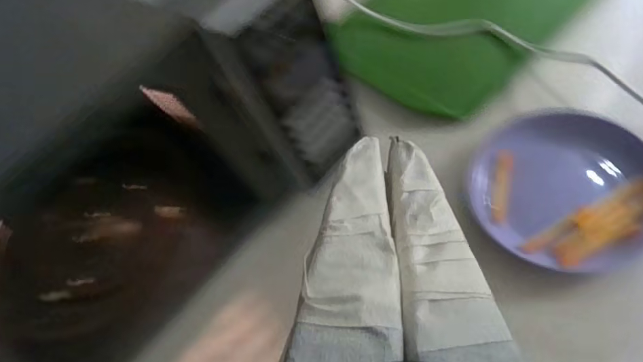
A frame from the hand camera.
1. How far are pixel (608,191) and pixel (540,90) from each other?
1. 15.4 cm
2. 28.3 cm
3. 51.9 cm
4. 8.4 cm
1
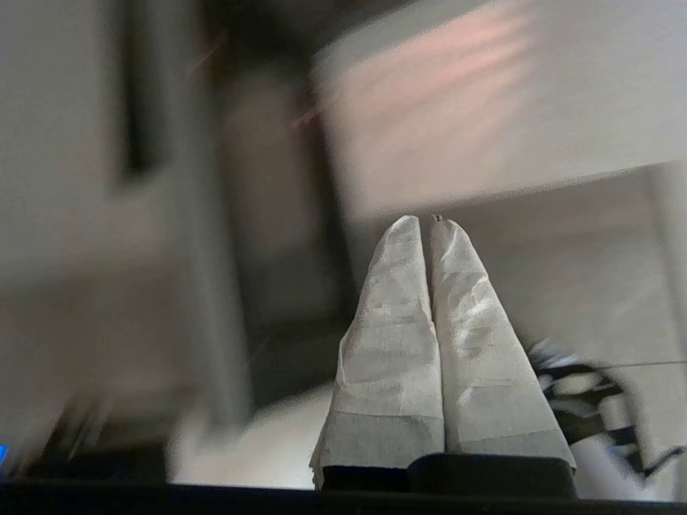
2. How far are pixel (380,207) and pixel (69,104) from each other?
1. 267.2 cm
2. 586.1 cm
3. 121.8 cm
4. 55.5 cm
4
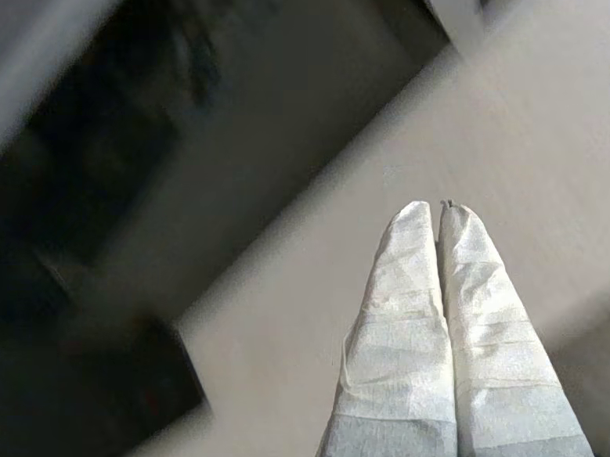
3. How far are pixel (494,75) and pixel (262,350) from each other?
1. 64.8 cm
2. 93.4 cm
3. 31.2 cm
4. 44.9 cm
3
